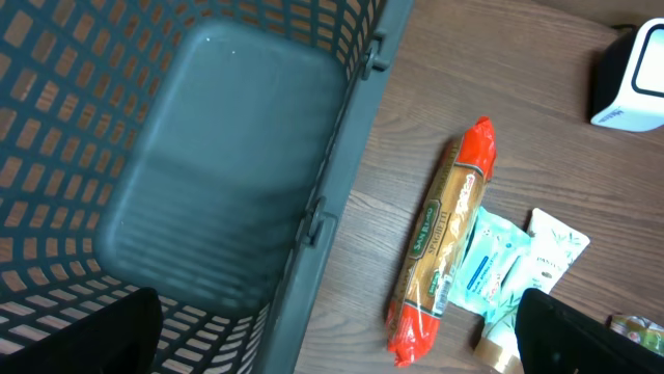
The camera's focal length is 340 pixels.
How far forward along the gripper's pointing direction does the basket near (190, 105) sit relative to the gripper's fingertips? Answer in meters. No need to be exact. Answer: about 0.37 metres
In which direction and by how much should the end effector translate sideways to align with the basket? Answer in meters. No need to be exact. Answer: left 0.19 metres
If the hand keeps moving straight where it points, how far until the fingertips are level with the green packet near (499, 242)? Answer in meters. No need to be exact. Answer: about 0.28 metres
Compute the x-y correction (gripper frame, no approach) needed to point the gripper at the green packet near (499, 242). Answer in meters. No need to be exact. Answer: right 0.21 metres, down 0.18 metres
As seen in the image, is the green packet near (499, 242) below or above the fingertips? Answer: above
